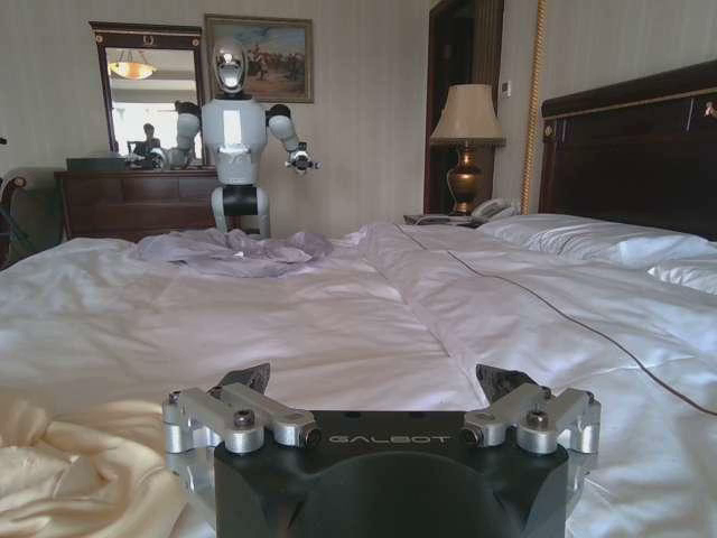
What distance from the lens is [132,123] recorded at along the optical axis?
328.9 cm

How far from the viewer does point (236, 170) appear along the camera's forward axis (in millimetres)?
2042

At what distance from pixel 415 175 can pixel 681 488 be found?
3641mm

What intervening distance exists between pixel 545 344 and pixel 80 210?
3.201 m

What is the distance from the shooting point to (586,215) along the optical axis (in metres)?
1.884

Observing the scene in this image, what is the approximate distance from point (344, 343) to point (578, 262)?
61.5 cm

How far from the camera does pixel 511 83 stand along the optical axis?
2.447 metres

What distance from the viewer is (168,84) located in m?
3.276

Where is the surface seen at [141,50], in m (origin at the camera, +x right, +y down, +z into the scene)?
(-1.549, -1.619, 3.185)

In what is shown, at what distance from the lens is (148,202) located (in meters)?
3.037

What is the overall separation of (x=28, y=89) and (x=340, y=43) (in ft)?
7.615

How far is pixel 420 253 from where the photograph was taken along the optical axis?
112.8 centimetres

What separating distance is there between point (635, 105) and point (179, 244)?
165.5cm

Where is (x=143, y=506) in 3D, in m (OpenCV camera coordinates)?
(-0.159, 0.177, 0.330)

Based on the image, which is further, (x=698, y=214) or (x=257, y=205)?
(x=257, y=205)

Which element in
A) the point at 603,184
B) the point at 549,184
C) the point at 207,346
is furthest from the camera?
the point at 549,184

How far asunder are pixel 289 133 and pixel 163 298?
1.334 meters

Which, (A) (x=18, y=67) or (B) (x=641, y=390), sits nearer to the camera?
(B) (x=641, y=390)

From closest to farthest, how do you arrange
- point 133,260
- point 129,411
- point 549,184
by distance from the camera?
point 129,411
point 133,260
point 549,184

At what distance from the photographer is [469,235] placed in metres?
1.536

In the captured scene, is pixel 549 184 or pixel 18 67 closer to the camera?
pixel 549 184

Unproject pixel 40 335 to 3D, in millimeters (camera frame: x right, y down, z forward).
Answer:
(-520, 106, 724)

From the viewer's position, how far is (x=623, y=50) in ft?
5.531
